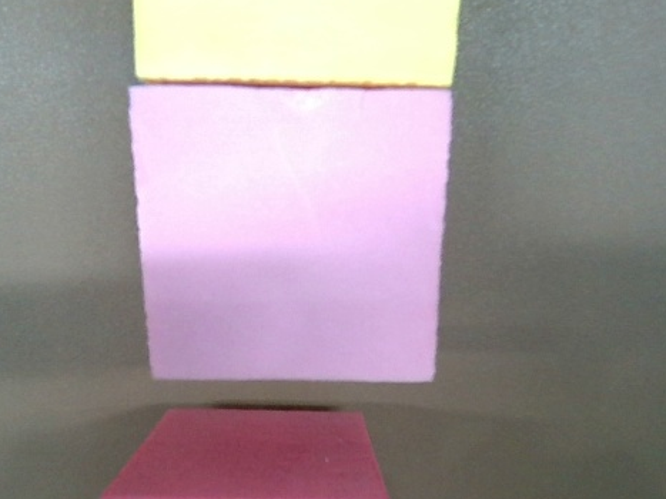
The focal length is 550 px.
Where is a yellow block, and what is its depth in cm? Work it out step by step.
Position in the image: (301, 33)
Edge pixels: (134, 34), (455, 34)
Size in the image = 455 - 134 = 321 px
Actual size ~ 5.9 cm
Depth = focal length * actual size / size in the image = 550 * 5.9 / 321 = 10.1 cm
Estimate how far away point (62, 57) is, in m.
0.154
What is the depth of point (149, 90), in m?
0.104
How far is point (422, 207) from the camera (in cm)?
11.1
